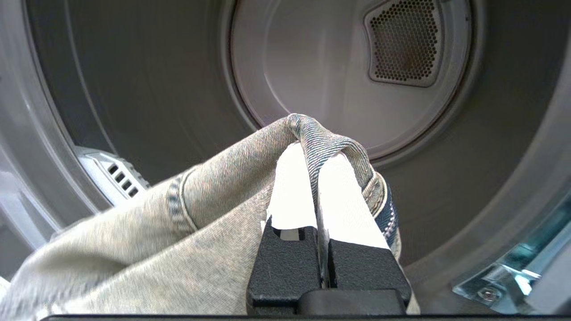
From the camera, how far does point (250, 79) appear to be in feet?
2.611

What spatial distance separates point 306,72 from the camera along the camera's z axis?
785mm

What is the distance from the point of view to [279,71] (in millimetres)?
802

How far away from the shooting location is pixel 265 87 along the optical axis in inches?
31.87

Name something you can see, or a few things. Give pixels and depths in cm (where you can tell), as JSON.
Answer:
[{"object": "faded denim garment", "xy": [146, 249]}, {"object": "bare drum", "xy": [312, 80], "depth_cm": 79.0}]

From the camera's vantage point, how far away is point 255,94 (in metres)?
0.807
